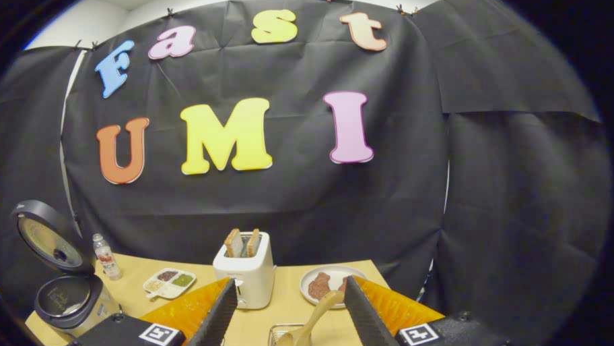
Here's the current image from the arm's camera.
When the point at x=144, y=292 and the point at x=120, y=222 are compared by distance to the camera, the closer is the point at x=144, y=292.
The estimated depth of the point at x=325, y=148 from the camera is 796 millimetres.
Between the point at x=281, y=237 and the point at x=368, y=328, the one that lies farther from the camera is the point at x=281, y=237.
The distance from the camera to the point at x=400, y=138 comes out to 831 millimetres.
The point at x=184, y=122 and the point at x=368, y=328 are 907 millimetres apart.
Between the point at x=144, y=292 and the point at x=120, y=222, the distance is 455 millimetres.
